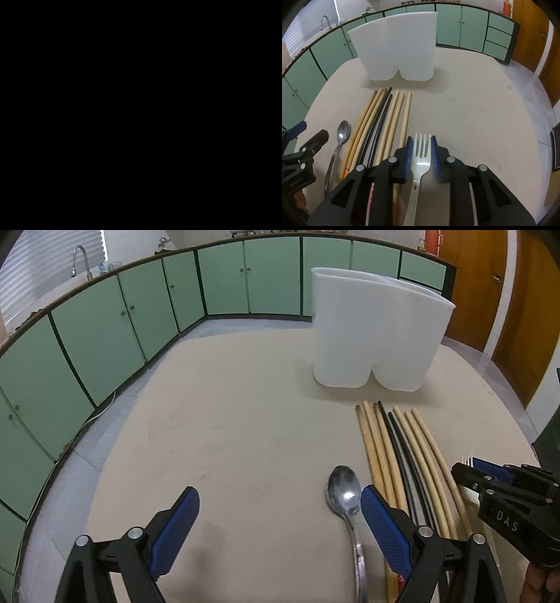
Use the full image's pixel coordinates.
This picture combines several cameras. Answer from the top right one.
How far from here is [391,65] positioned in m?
0.18

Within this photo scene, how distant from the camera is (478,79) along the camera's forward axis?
18.9cm

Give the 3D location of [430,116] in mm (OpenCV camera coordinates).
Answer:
(12, 4, 149)

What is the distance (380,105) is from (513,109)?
23.7 cm

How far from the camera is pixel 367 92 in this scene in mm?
190

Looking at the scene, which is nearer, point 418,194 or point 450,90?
point 418,194

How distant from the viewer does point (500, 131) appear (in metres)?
0.12

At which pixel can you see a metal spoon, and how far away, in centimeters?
[341, 137], 13.4 centimeters

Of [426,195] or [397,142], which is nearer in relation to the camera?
[426,195]

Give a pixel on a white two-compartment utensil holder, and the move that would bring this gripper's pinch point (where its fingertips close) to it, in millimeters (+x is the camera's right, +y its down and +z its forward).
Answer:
[398, 50], offset (-38, -138, 17)

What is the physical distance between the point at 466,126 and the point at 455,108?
33mm

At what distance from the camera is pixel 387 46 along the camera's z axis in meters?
0.14

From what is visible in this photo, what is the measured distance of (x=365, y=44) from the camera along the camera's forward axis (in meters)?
0.13

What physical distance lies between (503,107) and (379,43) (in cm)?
23.5

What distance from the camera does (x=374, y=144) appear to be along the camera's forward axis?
12.8cm

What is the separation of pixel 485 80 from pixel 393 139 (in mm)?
204

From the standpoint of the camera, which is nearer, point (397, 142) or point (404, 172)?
point (404, 172)

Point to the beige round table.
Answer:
[482,107]

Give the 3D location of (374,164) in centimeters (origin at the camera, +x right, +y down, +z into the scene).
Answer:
(-6.0, 6.5, 11.5)

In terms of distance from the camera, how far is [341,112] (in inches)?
6.64

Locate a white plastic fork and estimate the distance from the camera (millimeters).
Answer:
[422,156], 116 millimeters
